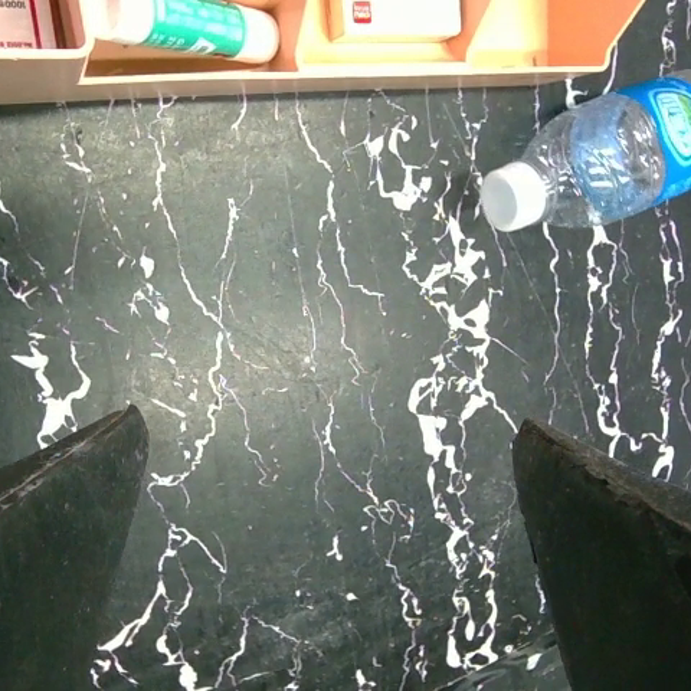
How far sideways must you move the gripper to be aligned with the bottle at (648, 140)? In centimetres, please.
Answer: About 15.2 cm to the right.
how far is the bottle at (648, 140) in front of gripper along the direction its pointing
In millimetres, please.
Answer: It's 189 mm.
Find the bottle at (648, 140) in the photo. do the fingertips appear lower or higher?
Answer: In the photo, the fingertips appear lower than the bottle at (648, 140).
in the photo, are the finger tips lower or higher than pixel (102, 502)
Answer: The finger tips are higher in the photo.
